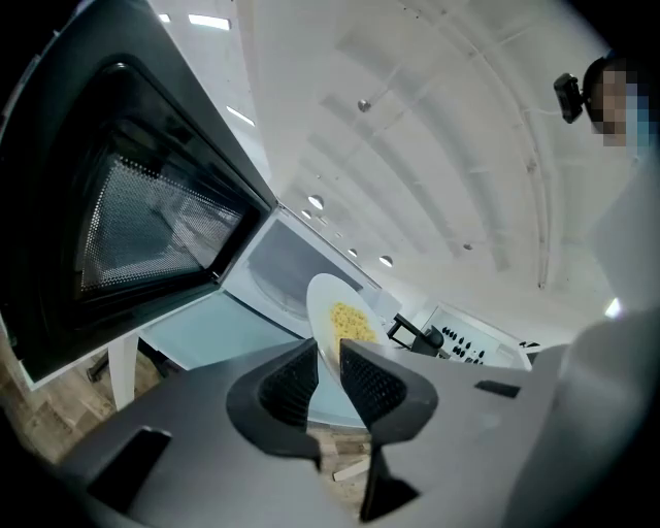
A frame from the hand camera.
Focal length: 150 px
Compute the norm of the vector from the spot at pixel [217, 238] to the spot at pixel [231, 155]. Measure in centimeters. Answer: 16.6 cm
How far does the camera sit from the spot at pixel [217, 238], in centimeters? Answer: 22.9 cm
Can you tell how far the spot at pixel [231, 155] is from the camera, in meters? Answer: 0.110 m
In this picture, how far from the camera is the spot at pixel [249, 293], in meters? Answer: 0.354 m
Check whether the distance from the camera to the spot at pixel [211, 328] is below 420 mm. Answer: yes
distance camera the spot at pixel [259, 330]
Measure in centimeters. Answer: 32.5 cm
